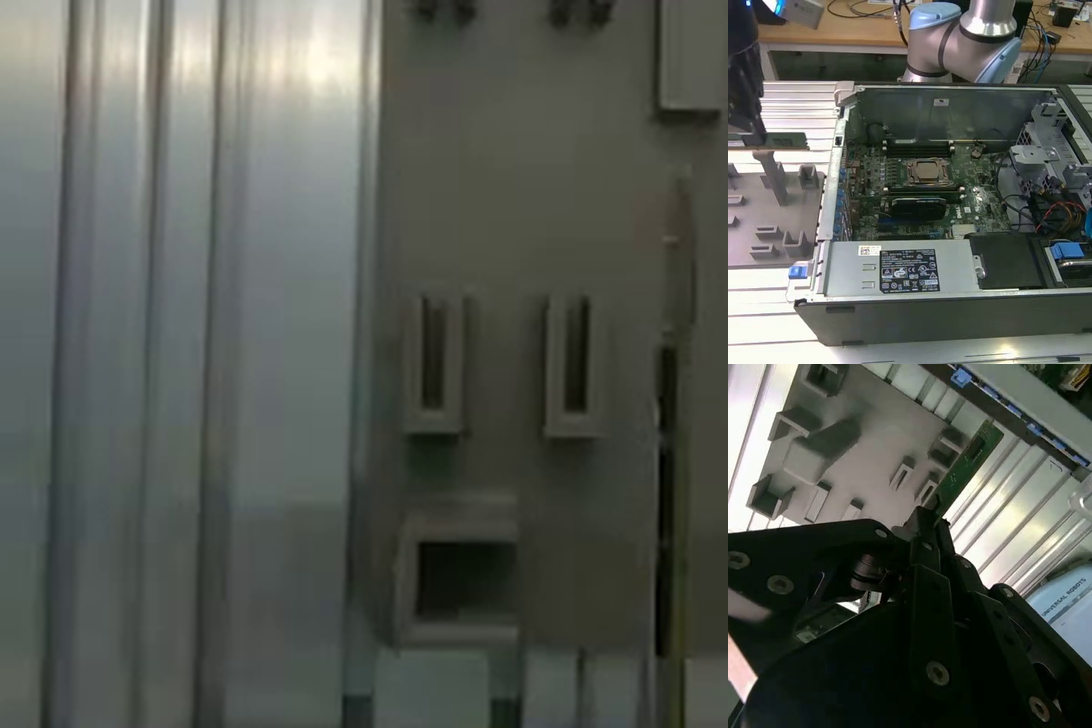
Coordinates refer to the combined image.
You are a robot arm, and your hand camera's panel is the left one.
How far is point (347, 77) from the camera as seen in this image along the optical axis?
38.9 cm

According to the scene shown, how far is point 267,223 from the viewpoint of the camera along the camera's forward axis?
0.392 meters

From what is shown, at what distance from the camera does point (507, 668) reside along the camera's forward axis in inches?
15.46

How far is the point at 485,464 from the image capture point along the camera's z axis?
384 millimetres

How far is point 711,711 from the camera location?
0.387 m

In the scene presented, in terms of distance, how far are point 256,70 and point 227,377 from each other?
0.082 m

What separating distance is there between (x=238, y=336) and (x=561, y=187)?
0.095m

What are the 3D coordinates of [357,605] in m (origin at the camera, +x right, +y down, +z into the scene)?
(-0.001, 0.064, 0.394)

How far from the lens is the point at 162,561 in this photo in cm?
39.8

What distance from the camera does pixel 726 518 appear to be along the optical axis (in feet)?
1.245

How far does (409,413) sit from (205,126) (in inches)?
3.86

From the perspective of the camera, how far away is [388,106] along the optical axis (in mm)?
383

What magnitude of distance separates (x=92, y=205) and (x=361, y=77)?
7.9 cm

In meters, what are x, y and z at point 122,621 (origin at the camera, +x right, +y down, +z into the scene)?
(-0.063, 0.067, 0.399)

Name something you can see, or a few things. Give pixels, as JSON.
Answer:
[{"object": "ram", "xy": [679, 471]}]
